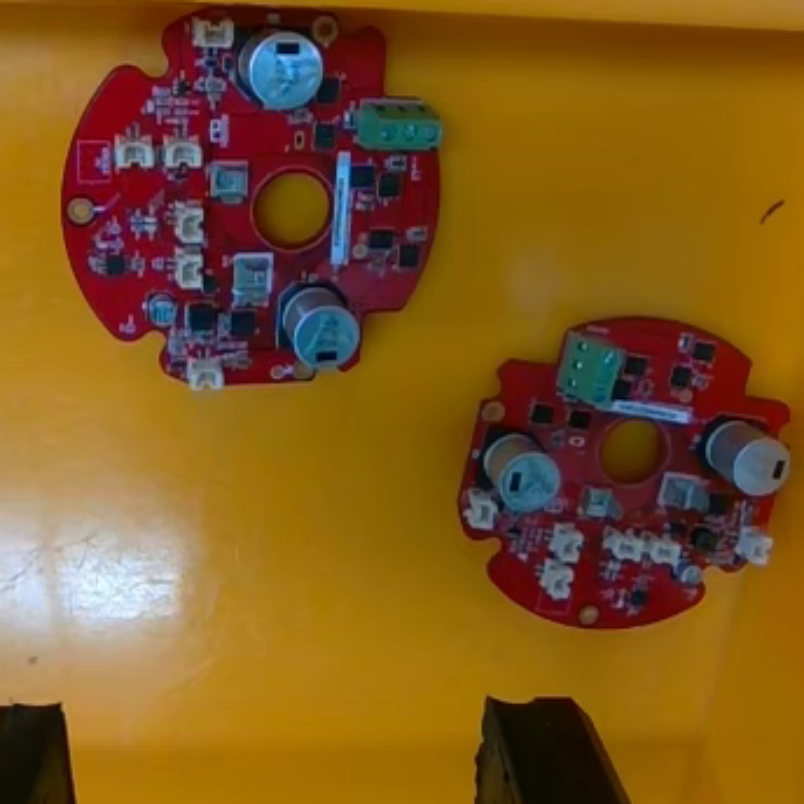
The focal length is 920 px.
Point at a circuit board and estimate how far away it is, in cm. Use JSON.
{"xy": [548, 473], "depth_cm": 23.2}
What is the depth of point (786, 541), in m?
0.260
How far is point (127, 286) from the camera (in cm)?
21.9
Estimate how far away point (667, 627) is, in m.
0.282
